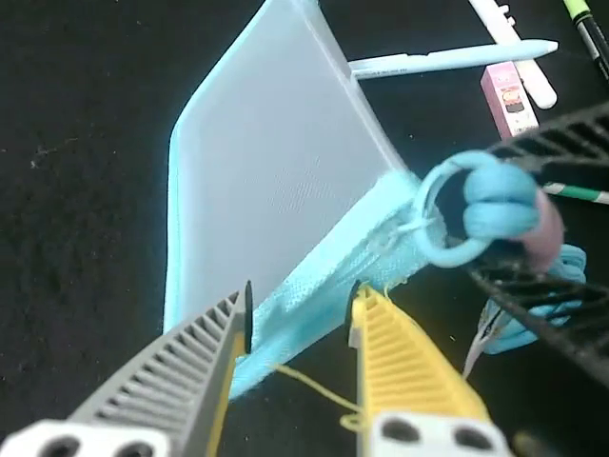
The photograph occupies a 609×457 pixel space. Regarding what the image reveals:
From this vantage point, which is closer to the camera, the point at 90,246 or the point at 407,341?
the point at 407,341

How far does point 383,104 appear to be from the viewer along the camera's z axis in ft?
0.94

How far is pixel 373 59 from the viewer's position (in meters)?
0.29

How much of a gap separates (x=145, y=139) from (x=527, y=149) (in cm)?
27.9

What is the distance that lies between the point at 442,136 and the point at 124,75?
248 millimetres

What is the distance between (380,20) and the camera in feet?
1.02

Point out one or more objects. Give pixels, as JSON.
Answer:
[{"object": "light blue pouch", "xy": [276, 182]}]

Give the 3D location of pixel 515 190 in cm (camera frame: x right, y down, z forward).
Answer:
(4.5, -0.6, 8.8)

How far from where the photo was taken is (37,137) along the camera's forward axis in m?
0.34

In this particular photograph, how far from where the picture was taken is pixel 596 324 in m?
0.08

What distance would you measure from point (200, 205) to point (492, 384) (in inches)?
7.34

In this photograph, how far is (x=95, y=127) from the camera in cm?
33.5

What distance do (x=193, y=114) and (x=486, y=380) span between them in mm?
239

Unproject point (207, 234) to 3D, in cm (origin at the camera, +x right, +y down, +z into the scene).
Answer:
(-4.9, 0.7, 24.4)

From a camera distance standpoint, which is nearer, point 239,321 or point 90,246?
point 239,321

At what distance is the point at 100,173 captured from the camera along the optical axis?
0.32 meters

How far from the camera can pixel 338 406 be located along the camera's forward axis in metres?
0.23
